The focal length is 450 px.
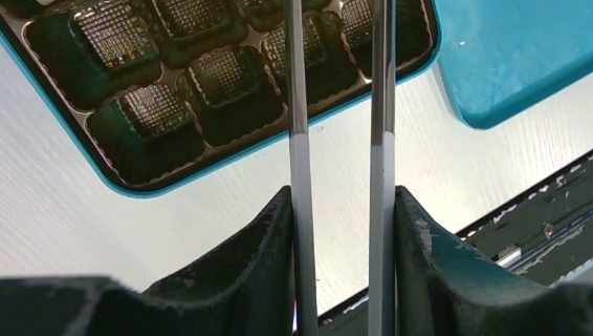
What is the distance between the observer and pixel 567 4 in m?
0.29

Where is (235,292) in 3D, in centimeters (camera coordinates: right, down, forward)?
(-0.9, 1.8, 6.8)

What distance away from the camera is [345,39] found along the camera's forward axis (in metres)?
0.23

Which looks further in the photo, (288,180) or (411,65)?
(288,180)

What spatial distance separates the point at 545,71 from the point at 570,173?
106 mm

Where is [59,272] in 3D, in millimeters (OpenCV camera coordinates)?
(-143, 63, 298)

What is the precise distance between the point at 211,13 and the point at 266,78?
46mm

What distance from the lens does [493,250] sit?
0.38 metres

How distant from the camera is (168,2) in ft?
0.78

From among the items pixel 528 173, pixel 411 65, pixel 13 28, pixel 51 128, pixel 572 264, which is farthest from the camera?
pixel 572 264

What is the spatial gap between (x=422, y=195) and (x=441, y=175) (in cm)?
2.1

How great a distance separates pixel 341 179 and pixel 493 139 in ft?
0.41

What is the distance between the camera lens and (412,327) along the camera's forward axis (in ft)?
0.26

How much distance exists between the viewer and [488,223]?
0.37m

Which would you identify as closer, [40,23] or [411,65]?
[40,23]

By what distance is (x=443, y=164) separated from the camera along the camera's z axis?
33.0cm

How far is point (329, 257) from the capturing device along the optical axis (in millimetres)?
343

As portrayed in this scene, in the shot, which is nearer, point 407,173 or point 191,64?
point 191,64

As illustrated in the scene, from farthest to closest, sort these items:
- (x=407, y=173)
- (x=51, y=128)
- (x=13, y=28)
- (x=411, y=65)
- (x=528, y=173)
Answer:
1. (x=528, y=173)
2. (x=407, y=173)
3. (x=51, y=128)
4. (x=411, y=65)
5. (x=13, y=28)

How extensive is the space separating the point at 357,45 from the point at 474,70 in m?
0.11

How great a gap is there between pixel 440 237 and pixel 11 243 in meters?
0.27

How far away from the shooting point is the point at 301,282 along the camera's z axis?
120 mm

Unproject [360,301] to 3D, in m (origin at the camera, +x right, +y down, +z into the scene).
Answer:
(0.053, 0.107, 0.370)
